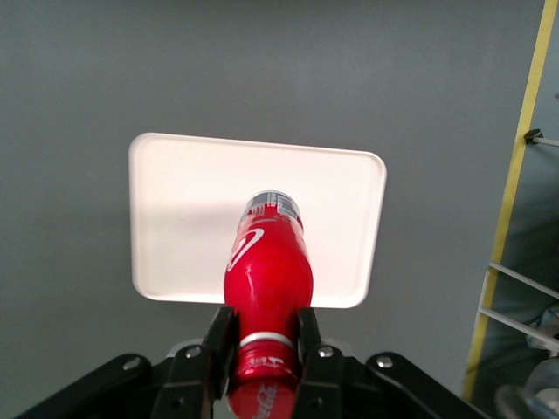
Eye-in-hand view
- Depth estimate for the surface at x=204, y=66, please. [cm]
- Approximately 47.3 cm.
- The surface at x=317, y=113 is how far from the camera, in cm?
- Maybe 50.1 cm.
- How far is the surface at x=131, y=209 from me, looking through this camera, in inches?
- Somewhere near 20.4 in.
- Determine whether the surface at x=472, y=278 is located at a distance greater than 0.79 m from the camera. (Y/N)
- N
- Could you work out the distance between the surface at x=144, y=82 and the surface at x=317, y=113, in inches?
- They're about 9.9 in apart.
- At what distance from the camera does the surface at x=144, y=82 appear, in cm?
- That's 47.2 cm.
